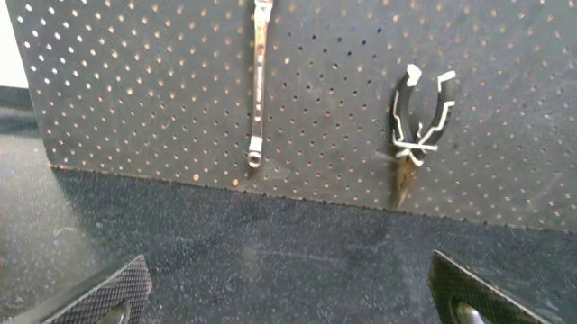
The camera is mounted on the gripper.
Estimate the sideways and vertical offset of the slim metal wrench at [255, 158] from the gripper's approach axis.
left: 4.9 centimeters; down: 8.1 centimeters
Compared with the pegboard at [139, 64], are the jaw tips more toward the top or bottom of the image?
bottom
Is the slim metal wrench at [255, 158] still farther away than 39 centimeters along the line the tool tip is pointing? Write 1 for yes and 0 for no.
0
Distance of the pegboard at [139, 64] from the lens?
33.0 centimeters
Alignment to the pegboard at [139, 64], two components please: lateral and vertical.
left: 18.0 centimeters; up: 2.7 centimeters
